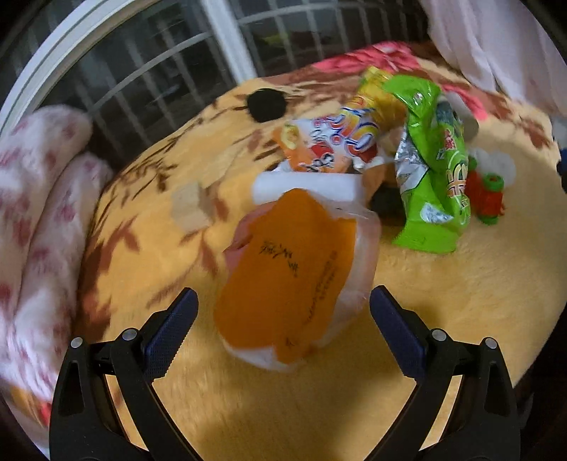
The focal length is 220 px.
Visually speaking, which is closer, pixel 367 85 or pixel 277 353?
pixel 277 353

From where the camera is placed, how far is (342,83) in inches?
15.30

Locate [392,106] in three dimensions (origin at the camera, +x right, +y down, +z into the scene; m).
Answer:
(0.098, -0.114, 0.159)

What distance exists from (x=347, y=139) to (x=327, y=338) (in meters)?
0.160

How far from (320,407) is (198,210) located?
0.189 meters

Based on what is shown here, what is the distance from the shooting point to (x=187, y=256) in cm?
20.6

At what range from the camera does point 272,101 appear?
0.317 metres

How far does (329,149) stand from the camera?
7.35 inches

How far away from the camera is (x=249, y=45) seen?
0.482 meters

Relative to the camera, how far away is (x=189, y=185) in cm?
21.1

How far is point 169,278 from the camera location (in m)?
0.194

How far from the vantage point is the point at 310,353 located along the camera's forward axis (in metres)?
0.110

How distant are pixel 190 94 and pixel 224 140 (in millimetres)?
390

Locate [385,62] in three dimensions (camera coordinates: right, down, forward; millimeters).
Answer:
(281, -472, 427)

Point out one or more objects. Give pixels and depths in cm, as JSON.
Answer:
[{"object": "orange snack packet", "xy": [340, 141], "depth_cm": 18.0}, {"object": "green snack wrapper", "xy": [432, 170], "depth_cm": 9.9}, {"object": "orange-and-white bag", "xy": [293, 277], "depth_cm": 10.8}]

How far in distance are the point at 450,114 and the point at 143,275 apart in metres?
0.313

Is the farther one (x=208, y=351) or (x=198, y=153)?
(x=198, y=153)

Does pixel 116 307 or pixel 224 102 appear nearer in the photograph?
pixel 116 307
